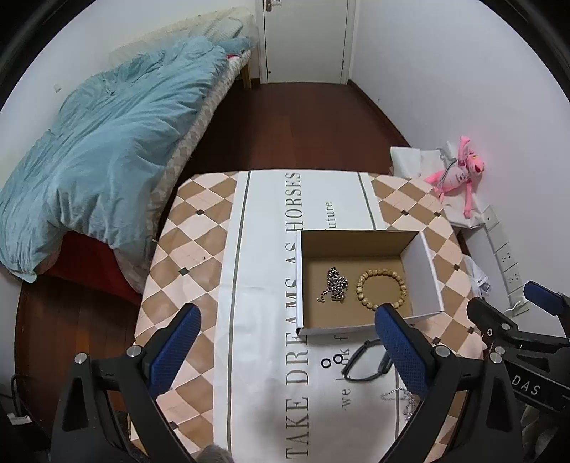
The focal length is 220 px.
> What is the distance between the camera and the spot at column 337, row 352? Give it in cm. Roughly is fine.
26 cm
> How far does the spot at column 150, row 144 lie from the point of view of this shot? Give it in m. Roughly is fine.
0.37 m
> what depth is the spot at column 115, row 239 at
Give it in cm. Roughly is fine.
30 cm
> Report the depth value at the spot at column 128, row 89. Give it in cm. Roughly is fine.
71 cm
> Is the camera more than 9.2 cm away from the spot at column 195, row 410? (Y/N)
Y
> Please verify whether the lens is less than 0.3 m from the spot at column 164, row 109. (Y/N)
N
